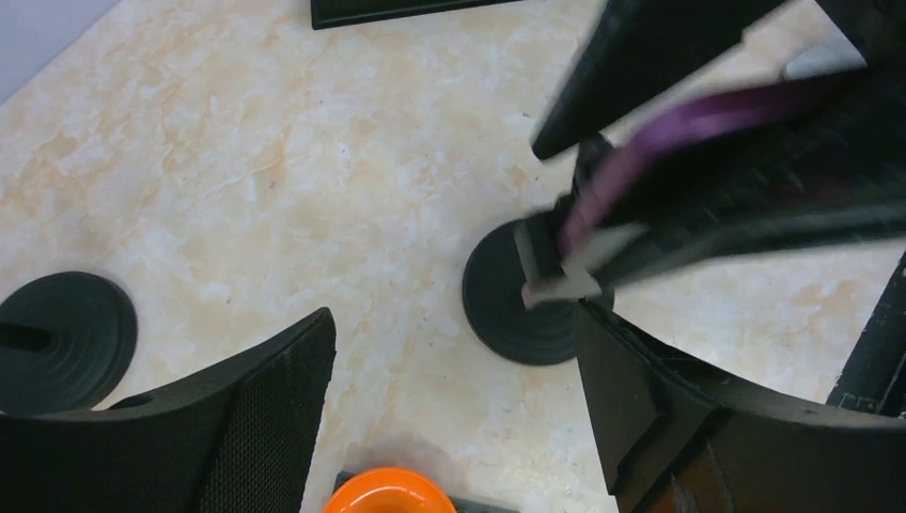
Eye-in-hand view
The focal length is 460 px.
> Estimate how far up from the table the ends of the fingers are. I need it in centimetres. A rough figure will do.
20
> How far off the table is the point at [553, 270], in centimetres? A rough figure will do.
22
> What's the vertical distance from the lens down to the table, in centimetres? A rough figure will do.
35
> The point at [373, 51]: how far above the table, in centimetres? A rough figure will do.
0
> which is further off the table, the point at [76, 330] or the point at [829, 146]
point at [829, 146]
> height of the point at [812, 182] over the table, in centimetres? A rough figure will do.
28
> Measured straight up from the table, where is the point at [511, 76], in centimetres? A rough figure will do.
0
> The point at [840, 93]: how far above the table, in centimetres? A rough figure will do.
29
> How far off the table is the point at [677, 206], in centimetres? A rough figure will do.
26
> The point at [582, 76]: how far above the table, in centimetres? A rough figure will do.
25
